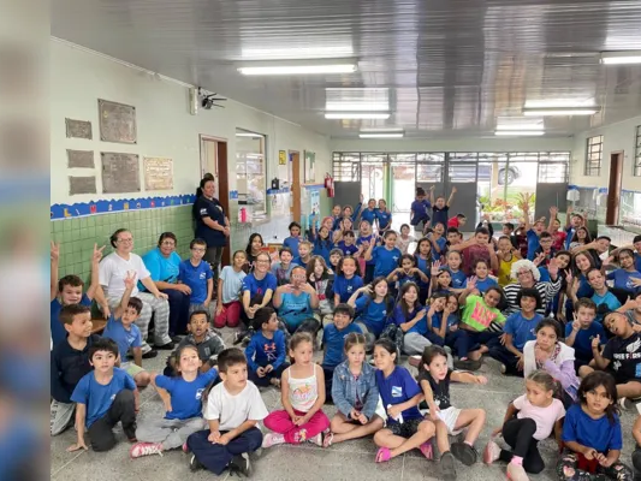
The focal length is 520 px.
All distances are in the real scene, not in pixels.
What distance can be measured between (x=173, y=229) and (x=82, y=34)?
2583 millimetres

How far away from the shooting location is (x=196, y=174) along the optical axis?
6997 millimetres

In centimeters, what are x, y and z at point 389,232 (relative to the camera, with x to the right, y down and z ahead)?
(84, -10, 626)

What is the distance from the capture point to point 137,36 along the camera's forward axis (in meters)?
4.43

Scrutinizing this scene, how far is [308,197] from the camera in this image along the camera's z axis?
40.3ft

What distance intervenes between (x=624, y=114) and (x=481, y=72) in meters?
4.89

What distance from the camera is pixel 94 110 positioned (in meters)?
5.07

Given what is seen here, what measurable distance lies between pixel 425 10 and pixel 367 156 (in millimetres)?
12127

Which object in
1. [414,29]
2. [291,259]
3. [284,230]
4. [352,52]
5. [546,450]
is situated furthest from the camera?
[284,230]

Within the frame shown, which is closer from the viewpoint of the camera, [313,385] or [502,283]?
[313,385]

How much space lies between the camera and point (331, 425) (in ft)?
10.9

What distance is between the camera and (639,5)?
3227 millimetres

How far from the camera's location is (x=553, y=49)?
14.6 feet

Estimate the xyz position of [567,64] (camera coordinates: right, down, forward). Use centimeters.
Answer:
(247, -177, 497)

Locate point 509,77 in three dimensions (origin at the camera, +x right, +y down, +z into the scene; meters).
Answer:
(2.16, -1.86, 5.74)

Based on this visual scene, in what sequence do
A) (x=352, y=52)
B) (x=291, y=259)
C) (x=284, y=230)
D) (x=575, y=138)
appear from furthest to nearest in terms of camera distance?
(x=575, y=138), (x=284, y=230), (x=291, y=259), (x=352, y=52)

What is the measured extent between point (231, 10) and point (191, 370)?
2423 mm

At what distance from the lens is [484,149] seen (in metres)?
14.5

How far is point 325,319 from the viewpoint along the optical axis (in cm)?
561

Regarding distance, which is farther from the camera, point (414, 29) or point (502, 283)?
point (502, 283)

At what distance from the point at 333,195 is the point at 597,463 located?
490 inches

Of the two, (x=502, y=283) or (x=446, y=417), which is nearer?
(x=446, y=417)

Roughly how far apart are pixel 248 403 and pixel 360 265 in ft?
10.9
